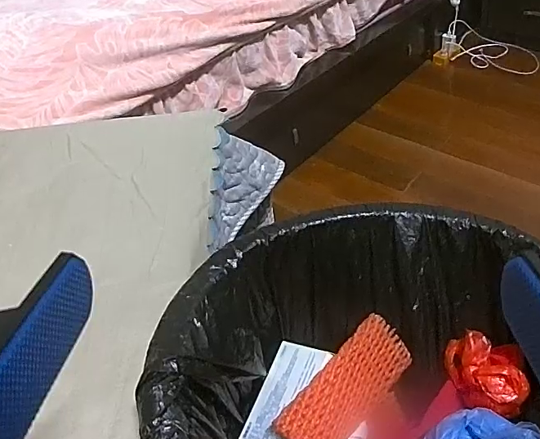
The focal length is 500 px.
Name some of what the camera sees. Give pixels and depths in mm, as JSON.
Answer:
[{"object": "black-lined trash bin", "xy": [377, 402], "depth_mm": 408}, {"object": "tabletop", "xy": [34, 207], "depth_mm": 513}, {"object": "white leaflet", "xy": [283, 380], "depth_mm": 415}, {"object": "red bag", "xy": [488, 374], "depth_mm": 380}]

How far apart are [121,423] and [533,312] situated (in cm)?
30.0

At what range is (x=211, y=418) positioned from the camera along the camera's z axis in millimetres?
326

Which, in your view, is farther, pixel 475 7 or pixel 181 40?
pixel 475 7

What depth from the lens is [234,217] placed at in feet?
2.196

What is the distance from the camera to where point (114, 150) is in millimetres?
575

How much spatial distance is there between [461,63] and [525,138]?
0.489 meters

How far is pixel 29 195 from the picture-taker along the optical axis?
0.530 metres

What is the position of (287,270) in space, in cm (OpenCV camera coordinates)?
(1.4, 4.3, 42.6)

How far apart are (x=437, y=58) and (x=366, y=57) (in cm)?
47.0

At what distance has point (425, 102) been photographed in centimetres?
147.1

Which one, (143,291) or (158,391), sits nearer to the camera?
(158,391)

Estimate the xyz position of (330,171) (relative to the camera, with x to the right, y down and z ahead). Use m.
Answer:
(0.155, -0.123, 1.283)

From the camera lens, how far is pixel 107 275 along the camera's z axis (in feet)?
1.411

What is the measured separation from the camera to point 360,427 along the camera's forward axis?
0.403 metres

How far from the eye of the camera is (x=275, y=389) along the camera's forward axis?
41.4 centimetres

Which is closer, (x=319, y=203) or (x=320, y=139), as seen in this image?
(x=319, y=203)

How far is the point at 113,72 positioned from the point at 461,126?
975mm
